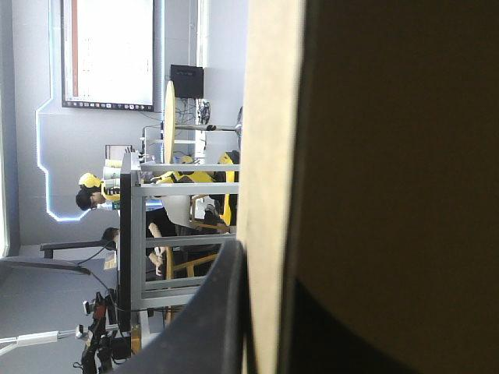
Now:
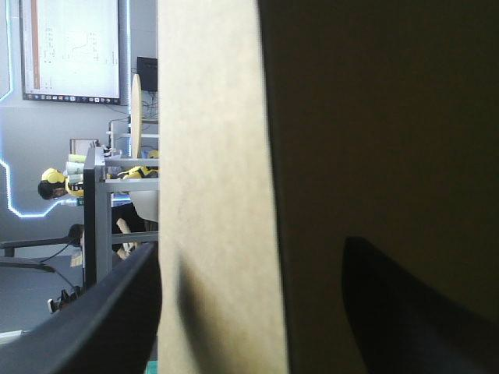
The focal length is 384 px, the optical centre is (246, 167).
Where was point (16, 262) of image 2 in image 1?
[55, 264]
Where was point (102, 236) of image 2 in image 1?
[137, 239]
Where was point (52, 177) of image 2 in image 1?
[89, 181]
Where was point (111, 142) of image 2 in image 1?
[145, 148]
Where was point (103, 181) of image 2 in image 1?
[138, 186]
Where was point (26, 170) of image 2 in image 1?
[64, 175]
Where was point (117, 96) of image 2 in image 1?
[151, 103]
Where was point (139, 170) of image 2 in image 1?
[172, 175]
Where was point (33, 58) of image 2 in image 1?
[72, 67]
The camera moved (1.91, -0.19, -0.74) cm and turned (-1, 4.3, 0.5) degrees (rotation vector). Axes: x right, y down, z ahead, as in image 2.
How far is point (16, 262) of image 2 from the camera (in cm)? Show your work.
Match in image 1: (55, 264)
Lens distortion: small
Without the rotation = (55, 264) rotated by (1, -4.3, -0.5) degrees = (19, 263)
Parallax in x = 19 - 16 = 3 px, too small to triangulate
Depth ~ 207.5 cm
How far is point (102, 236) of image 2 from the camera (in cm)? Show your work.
Match in image 1: (137, 239)
Lens distortion: small
Without the rotation = (137, 239) rotated by (1, -4.3, -0.5) degrees = (106, 235)
Parallax in x = 106 - 102 = 4 px, too small to triangulate
Depth ~ 200.8 cm
